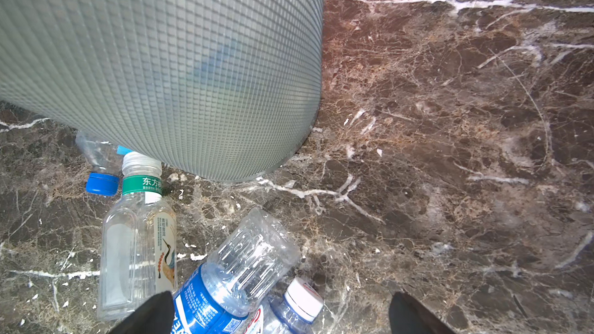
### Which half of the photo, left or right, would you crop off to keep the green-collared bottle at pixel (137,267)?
Right

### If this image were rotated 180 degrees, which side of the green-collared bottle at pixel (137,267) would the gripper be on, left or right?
Left

